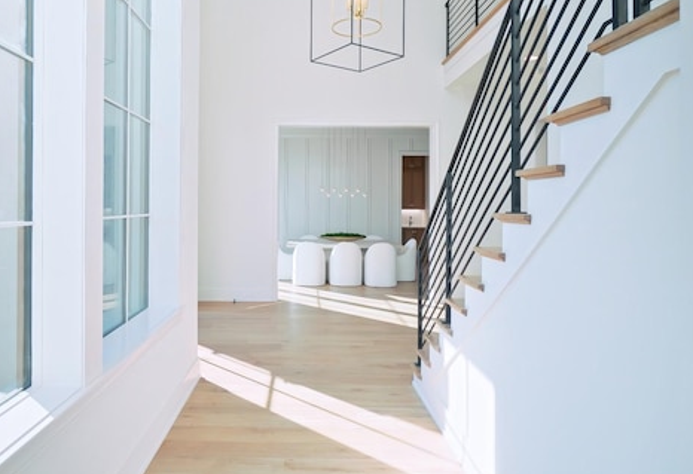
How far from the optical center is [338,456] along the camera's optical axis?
2.63 meters

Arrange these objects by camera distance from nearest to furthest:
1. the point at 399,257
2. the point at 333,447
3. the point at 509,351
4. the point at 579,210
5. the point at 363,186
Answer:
the point at 579,210 → the point at 509,351 → the point at 333,447 → the point at 399,257 → the point at 363,186

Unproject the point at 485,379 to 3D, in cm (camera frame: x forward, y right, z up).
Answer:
(221, 59, -60)

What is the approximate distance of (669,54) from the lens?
1.05 metres

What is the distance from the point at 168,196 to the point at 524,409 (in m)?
2.22

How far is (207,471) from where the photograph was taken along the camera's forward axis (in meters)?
2.48

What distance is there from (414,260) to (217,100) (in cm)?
368

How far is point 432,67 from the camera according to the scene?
6.21 meters

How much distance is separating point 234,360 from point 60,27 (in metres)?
2.96

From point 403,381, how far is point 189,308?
60.8 inches

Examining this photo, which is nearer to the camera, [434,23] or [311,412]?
[311,412]

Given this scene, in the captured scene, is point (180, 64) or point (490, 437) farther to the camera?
point (180, 64)

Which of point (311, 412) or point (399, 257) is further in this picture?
point (399, 257)

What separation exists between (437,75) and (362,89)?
951 mm

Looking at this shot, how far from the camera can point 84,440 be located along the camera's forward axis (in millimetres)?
1858

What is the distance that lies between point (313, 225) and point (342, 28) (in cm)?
433

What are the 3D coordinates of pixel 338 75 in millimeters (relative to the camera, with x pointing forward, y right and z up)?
(6229, -97, 1989)

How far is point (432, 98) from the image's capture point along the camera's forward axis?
623 cm

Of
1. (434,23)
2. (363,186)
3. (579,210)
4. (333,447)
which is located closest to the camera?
(579,210)

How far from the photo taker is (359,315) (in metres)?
5.74

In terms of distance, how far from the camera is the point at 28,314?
1.76 meters

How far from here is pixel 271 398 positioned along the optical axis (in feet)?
11.1

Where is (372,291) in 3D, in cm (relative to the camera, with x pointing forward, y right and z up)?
(715, 36, -74)
